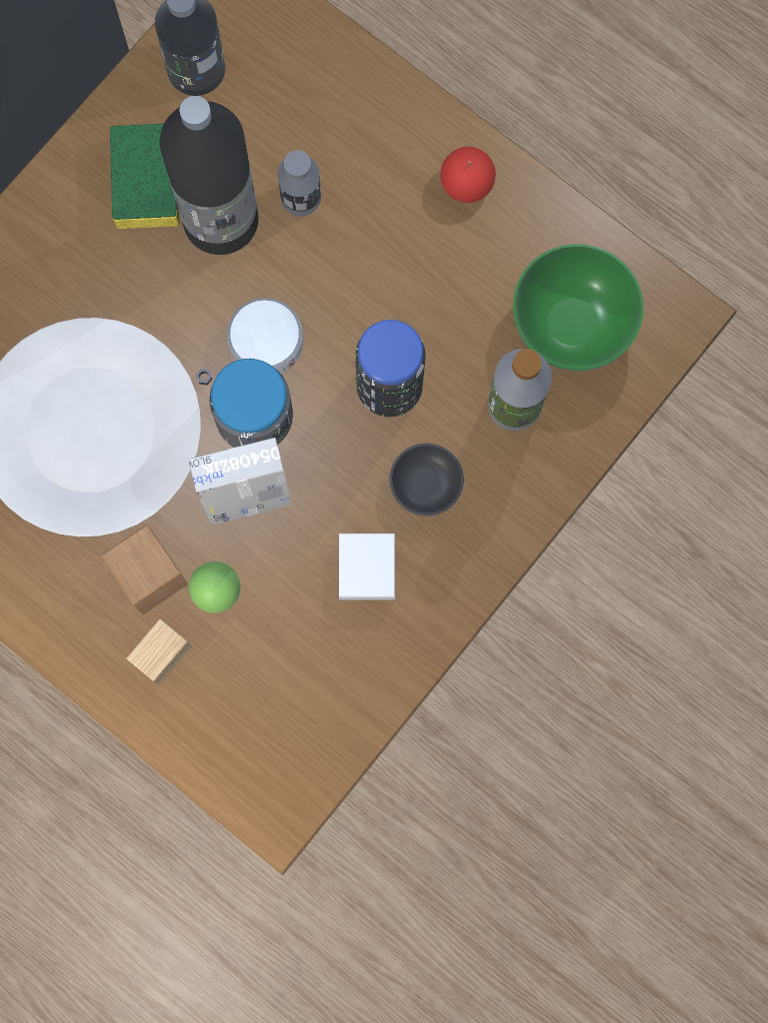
How much distance separates the camera from the can located at <266, 333>? [meters] No need to be exact. -> about 2.1m
Depth estimate for the bottle located at <519, 389>, please. [meters] No need to be exact. -> about 1.9m
distance from the jar located at <390, 368> to the can located at <266, 333>? [meters] No need to be exact. -> about 0.2m
